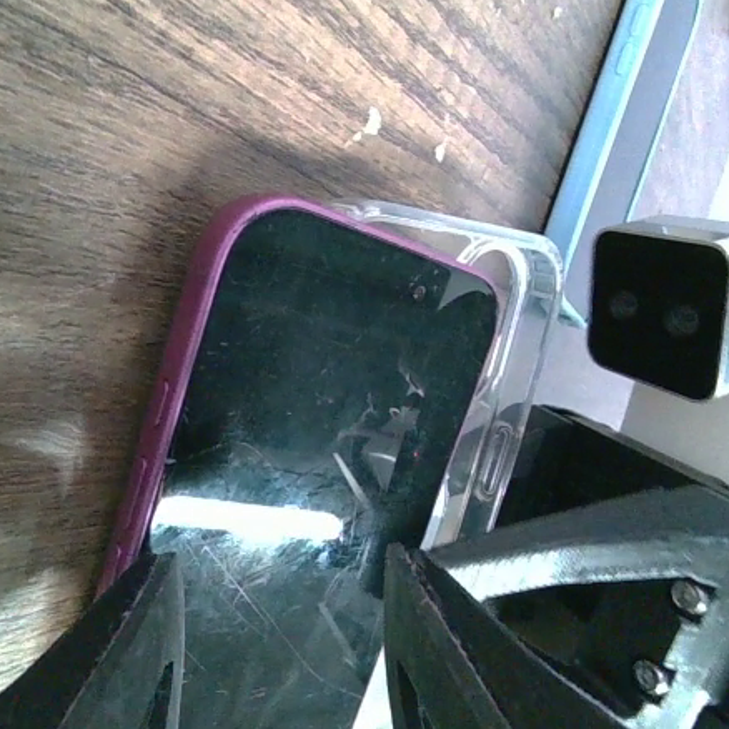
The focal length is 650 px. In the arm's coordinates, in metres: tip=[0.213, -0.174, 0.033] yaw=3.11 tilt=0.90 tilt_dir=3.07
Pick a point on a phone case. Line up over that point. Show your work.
Phone case: at (500, 411)
Spot straight below the gripper: (198, 538)
Gap right in the image ≈ 0.104 m
Gap up in the image ≈ -0.023 m (as if seen from straight overhead; perspective puts the point's pixel above the landing spot)
Image right, in the arm's axes = (cos(yaw), sin(yaw)) = (cos(3.11), sin(3.11)) = (-1.000, 0.032)
Image up, in the arm's axes = (-sin(yaw), cos(yaw)) = (-0.032, -1.000)
Move = gap right × image right + gap up × image up = 0.104 × (-1.000, 0.032) + (-0.023) × (-0.032, -1.000) = (-0.103, 0.026) m
Target = tip + move = (0.213, -0.174) + (-0.103, 0.026) = (0.110, -0.148) m
Distance to move = √((-0.103)² + 0.026²) = 0.106 m
Lined up before the move (within 0.02 m)? 0.106 ≥ 0.02, so no
